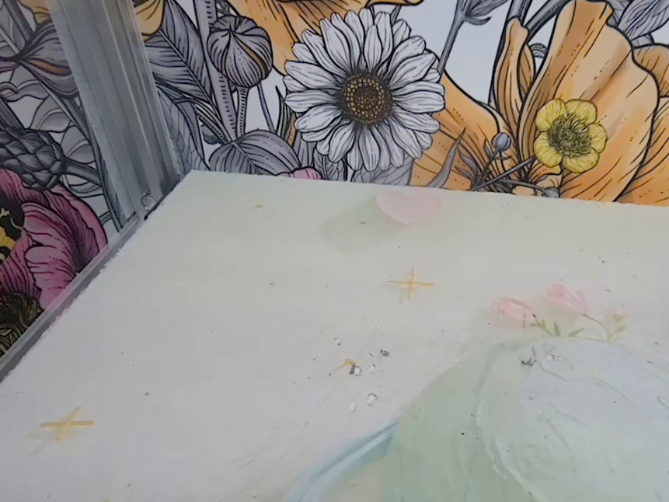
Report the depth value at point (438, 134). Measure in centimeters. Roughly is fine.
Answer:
Roughly 44 centimeters from the viewpoint.
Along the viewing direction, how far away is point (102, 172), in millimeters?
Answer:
About 493 millimeters.
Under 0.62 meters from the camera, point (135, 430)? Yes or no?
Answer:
yes
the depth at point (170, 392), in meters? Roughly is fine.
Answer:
That's 0.30 meters.
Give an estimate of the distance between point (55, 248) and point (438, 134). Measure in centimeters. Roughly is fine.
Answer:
That's roughly 30 centimeters.
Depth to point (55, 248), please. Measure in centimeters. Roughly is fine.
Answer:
Somewhere near 44 centimeters.
